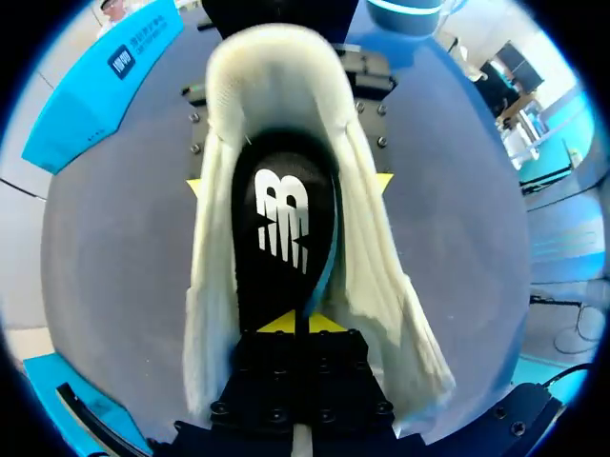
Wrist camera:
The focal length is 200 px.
Q1. Could you estimate how far pixel 198,158 is from the camera? In m, please.
A1. 0.096 m

Q2. What depth would a depth sensor at the camera report for pixel 431,223? In m, please.
A2. 0.163 m

Q3. Estimate the distance from the camera to pixel 460,317. In m, please.
A3. 0.150 m

Q4. So how far is pixel 460,317 from pixel 181,318? In m, please.
A4. 0.273 m

Q5. Report the depth value at pixel 458,281. In m, please.
A5. 0.156 m

Q6. pixel 181,318 further than 0.1 m from cam
A6. yes

